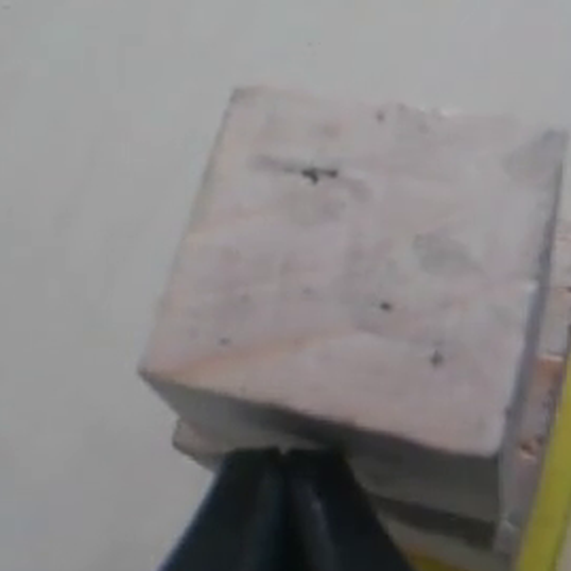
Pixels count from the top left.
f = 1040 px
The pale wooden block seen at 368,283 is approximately 3.9 centimeters in width.
